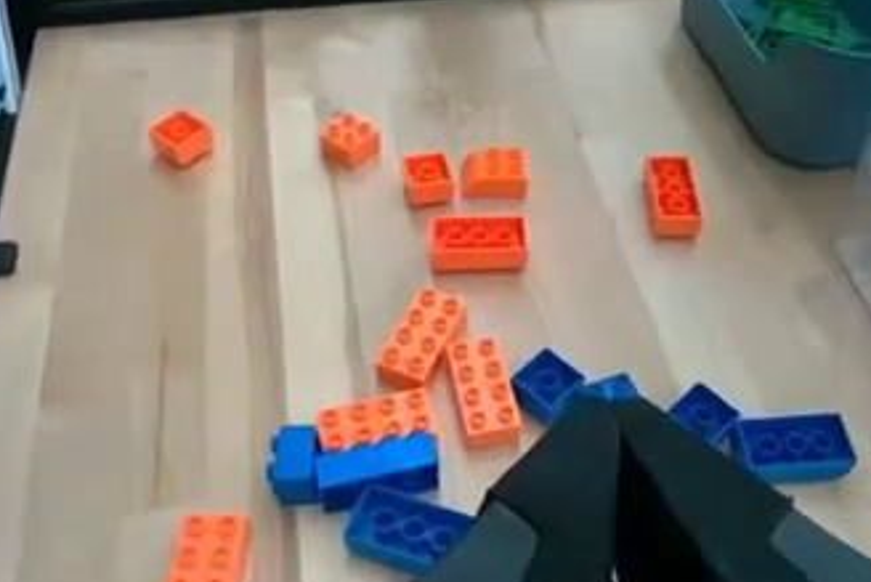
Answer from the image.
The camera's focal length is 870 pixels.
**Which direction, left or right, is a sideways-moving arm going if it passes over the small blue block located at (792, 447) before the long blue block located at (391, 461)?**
left

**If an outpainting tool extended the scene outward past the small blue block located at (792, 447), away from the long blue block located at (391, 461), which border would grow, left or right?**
right

